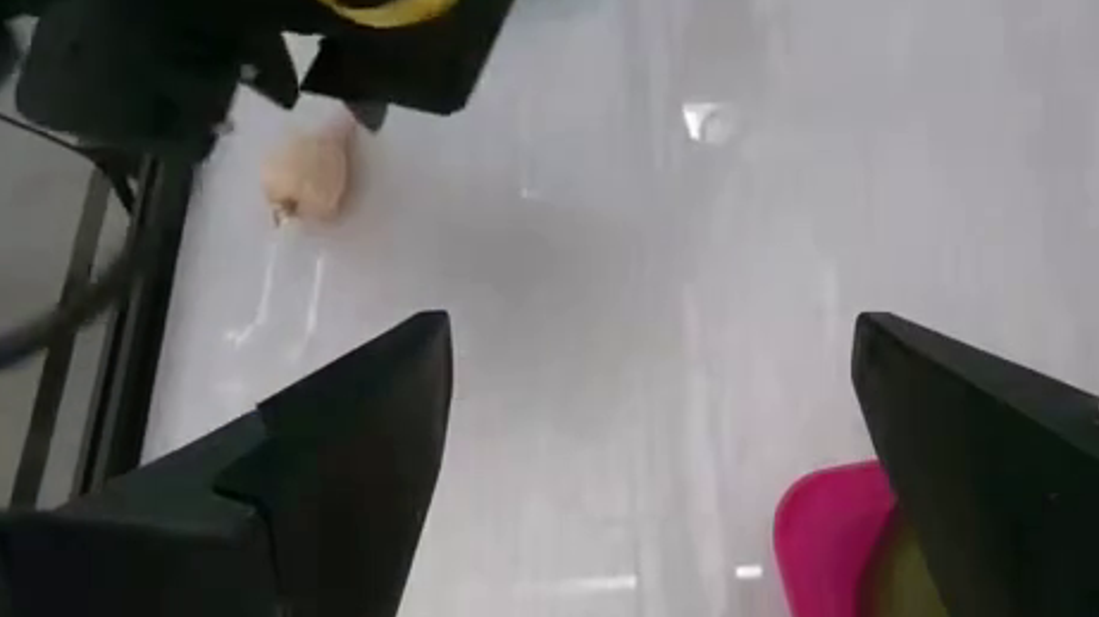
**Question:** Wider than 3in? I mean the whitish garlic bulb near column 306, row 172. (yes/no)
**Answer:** No.

